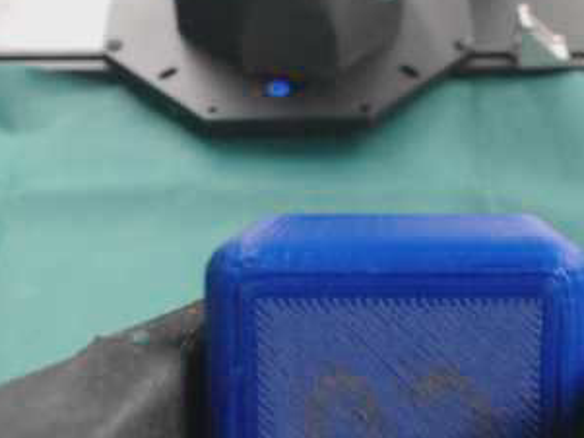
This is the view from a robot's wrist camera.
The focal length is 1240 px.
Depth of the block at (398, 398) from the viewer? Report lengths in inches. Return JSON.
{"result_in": 5.4}
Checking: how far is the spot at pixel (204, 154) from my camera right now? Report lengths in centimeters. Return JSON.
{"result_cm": 63.5}
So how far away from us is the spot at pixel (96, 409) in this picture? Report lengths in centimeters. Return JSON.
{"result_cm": 11.4}
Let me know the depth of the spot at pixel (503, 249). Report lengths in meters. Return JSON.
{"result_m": 0.136}
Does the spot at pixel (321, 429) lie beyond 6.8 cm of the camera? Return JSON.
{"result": true}
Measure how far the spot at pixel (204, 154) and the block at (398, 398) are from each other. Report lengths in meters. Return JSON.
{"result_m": 0.504}
